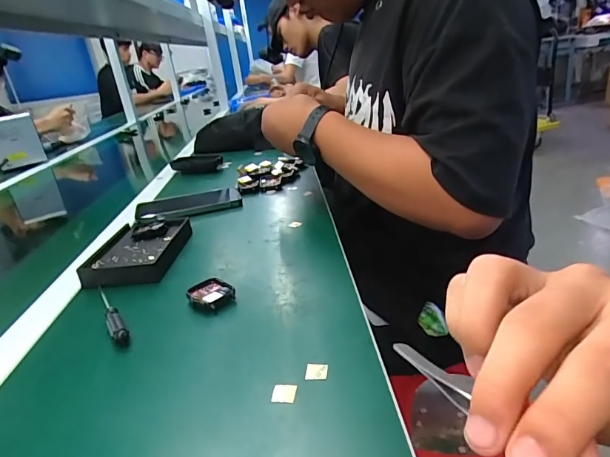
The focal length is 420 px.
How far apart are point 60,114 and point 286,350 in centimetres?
148.5

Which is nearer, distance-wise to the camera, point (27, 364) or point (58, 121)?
point (27, 364)

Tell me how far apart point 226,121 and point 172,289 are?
658 mm

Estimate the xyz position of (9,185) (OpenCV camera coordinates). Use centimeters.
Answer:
(-81.8, -12.0, 116.8)

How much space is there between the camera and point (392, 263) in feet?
2.147

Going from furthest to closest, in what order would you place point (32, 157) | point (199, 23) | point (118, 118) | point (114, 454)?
point (118, 118), point (199, 23), point (32, 157), point (114, 454)

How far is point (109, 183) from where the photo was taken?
5.543ft

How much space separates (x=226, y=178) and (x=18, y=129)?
2.306ft

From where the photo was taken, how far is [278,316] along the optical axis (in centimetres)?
37.5

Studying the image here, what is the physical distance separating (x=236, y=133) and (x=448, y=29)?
2.235 feet

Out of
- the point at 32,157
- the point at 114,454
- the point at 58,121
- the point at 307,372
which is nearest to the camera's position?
the point at 114,454

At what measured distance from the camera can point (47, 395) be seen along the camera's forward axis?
12.31 inches

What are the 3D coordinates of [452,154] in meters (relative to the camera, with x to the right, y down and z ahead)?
(0.151, -0.075, 0.430)

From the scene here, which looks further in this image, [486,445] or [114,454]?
[114,454]

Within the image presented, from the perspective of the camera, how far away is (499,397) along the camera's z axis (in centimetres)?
14.8

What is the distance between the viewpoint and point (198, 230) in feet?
1.922

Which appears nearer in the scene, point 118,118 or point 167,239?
point 167,239

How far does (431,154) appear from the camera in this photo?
44.0cm

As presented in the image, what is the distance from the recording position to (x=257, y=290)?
1.363ft

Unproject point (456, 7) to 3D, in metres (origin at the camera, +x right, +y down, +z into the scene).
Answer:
(0.153, -0.223, 0.426)

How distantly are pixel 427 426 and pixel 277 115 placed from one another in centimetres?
90.3

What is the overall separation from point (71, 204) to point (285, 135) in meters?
1.386

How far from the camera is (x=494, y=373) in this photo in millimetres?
151
